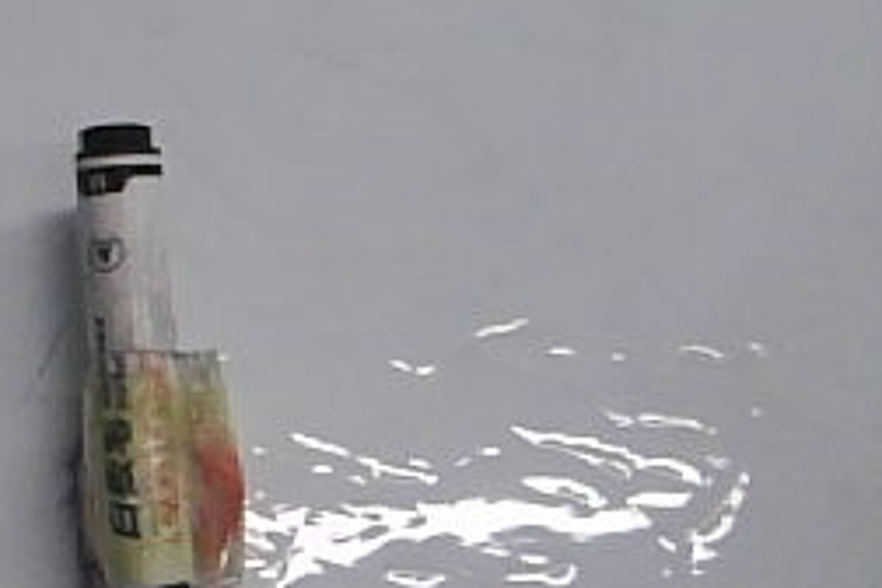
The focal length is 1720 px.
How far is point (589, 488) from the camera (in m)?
0.330
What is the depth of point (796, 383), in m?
0.335
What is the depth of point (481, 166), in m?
0.329
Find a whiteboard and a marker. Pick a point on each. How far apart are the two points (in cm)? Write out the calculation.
Whiteboard: at (757, 103), depth ≈ 33.6 cm
Marker: at (145, 533), depth ≈ 29.5 cm
Offset in the image plane ≈ 14.1 cm
Depth offset = 33.6 - 29.5 = 4.1 cm
Straight-line distance = √(offset in the image plane² + depth offset²) = √(14.1² + 4.1²) = 14.7 cm
